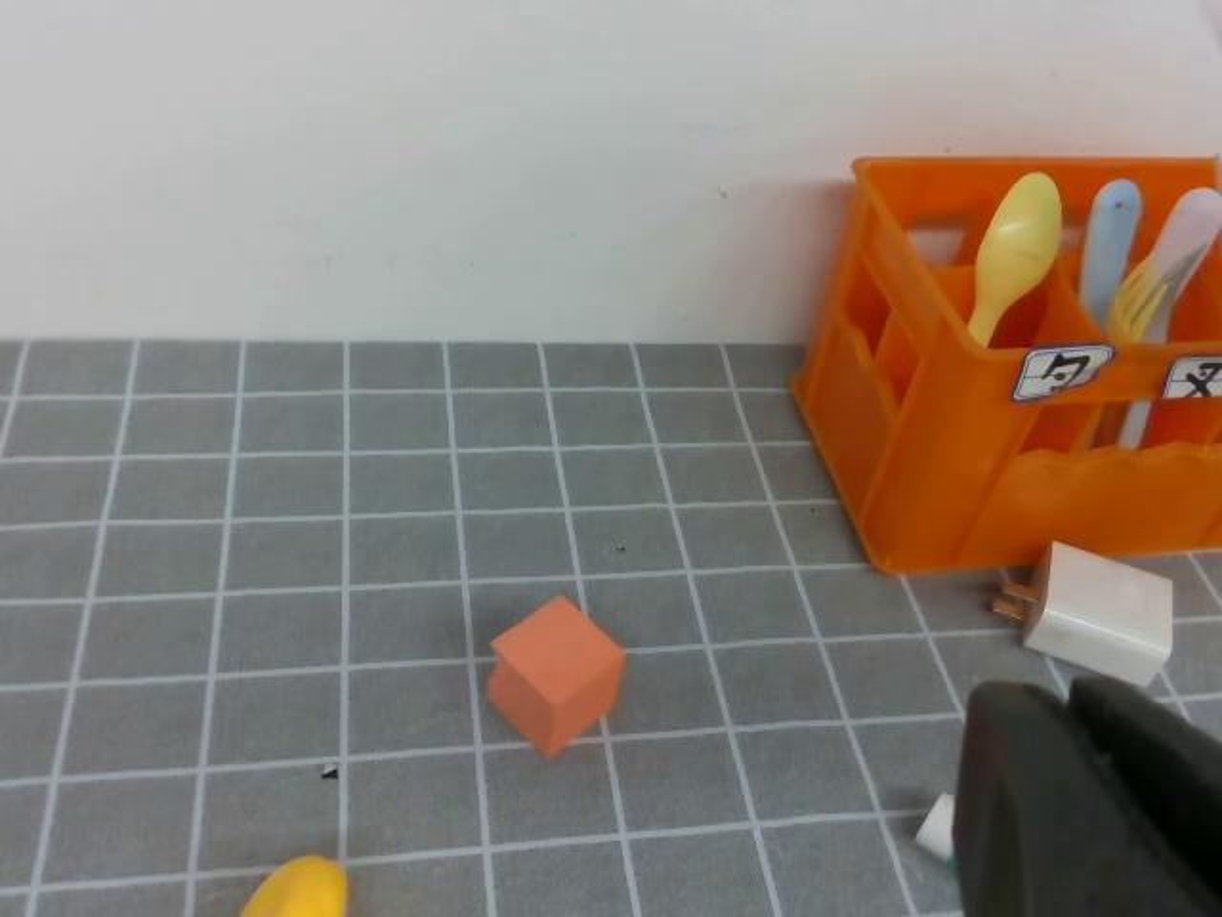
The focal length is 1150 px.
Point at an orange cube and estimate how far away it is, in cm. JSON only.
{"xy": [554, 682], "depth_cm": 42.9}
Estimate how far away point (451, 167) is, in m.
0.546
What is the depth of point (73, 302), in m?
0.575
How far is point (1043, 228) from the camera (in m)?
0.487
